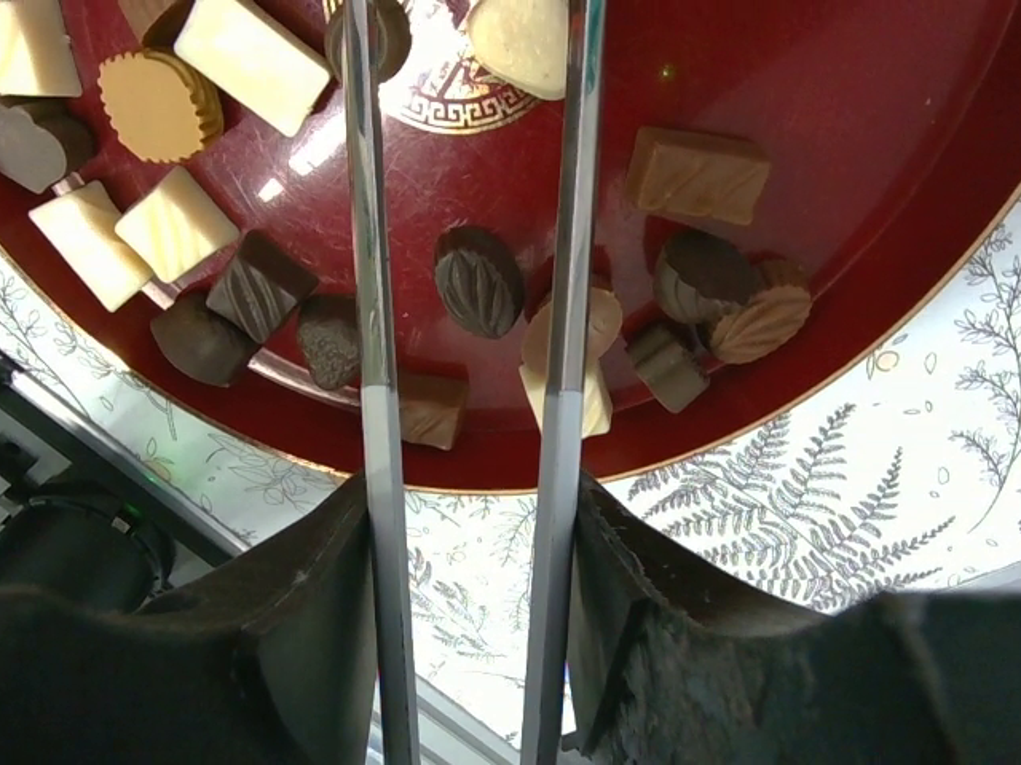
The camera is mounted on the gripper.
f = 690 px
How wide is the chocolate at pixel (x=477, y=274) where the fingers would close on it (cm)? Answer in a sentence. For the chocolate at pixel (x=477, y=274), the width is 2.5 cm.
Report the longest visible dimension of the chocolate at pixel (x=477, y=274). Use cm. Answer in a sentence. Taking its longest dimension, the chocolate at pixel (x=477, y=274) measures about 3.6 cm.
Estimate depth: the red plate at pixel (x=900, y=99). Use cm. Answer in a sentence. The range from the camera to the red plate at pixel (x=900, y=99) is 18.4 cm.
